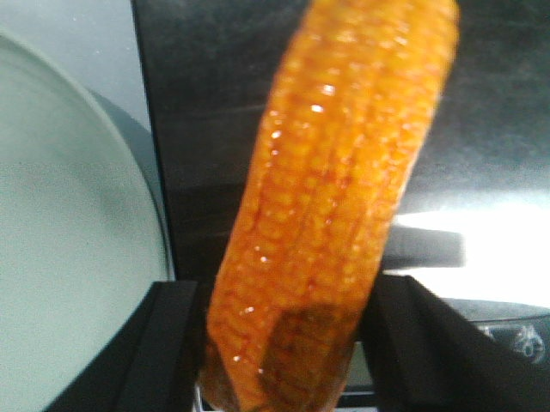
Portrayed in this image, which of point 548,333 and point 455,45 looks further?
point 548,333

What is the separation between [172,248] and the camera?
0.147 meters

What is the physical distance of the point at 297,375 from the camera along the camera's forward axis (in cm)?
10.1

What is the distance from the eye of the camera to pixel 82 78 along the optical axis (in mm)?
178

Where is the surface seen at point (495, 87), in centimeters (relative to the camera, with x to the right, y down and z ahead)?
(6.7, -3.3, 12.9)

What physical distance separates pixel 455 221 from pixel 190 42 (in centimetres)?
10.2

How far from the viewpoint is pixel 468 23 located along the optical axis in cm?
12.7

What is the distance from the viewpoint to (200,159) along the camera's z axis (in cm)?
14.2

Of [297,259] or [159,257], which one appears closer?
[297,259]

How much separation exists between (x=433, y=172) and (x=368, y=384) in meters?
0.084

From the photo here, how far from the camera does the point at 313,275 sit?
98 millimetres

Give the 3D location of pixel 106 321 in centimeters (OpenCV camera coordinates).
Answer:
(-7.3, 5.5, 18.7)

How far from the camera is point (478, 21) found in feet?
0.417

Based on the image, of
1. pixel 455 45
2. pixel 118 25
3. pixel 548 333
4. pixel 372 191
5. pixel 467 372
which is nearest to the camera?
pixel 467 372

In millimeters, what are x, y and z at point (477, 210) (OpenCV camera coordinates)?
(65, 5, 135)

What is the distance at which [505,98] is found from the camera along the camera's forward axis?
129mm

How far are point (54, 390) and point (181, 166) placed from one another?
0.428 ft

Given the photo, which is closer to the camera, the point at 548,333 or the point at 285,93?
the point at 285,93

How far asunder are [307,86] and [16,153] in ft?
0.473

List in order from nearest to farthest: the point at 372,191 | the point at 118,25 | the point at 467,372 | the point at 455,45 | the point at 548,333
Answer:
the point at 467,372
the point at 372,191
the point at 455,45
the point at 548,333
the point at 118,25

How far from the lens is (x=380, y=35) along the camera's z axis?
97 mm

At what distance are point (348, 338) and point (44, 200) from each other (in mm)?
146

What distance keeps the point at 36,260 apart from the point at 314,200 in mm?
149
